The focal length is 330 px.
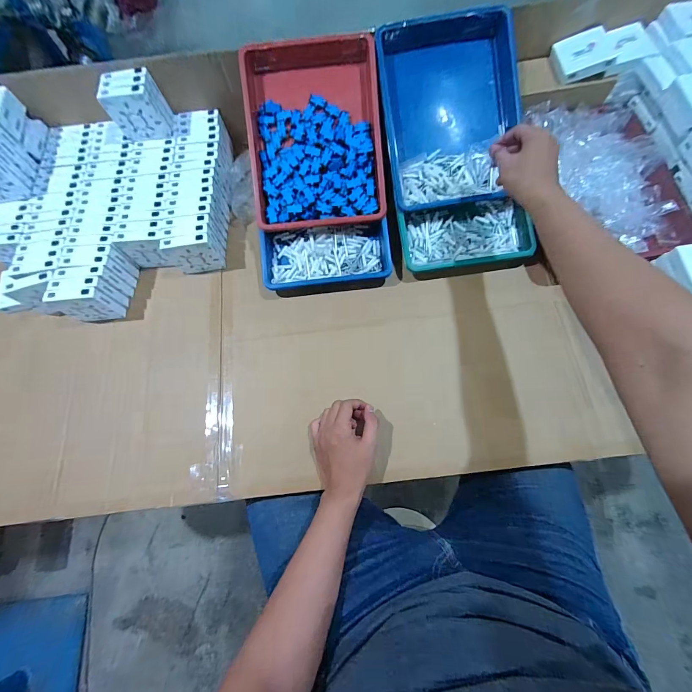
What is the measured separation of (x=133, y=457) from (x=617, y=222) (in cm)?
93.7

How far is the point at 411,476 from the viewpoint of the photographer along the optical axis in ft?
1.684

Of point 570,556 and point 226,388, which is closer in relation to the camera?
point 570,556

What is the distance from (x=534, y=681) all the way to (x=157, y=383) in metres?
0.628

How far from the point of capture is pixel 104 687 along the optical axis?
1.055m

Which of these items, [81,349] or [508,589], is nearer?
[508,589]

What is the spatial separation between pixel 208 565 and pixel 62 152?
4.124ft

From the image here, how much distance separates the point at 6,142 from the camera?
1.959ft

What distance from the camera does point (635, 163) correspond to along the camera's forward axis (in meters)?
0.592

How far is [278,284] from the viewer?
0.604m

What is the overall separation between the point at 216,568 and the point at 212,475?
85.7 centimetres

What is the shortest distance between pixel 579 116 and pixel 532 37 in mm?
175

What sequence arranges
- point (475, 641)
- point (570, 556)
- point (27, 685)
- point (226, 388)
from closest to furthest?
1. point (475, 641)
2. point (570, 556)
3. point (226, 388)
4. point (27, 685)

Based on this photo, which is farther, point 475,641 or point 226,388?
point 226,388

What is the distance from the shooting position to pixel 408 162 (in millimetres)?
610

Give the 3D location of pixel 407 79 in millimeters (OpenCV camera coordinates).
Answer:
(113, -486, 603)

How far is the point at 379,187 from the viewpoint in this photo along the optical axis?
59.4 centimetres

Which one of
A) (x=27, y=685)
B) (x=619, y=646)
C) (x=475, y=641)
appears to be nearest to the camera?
(x=475, y=641)

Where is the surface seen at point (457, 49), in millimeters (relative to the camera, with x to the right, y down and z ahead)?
(198, -525, 586)

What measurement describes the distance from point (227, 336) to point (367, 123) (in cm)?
46.7

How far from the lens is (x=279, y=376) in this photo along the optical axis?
60.5 cm

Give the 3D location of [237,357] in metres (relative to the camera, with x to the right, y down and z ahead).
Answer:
(-0.198, 0.020, 0.604)

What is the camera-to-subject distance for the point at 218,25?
5.331 ft
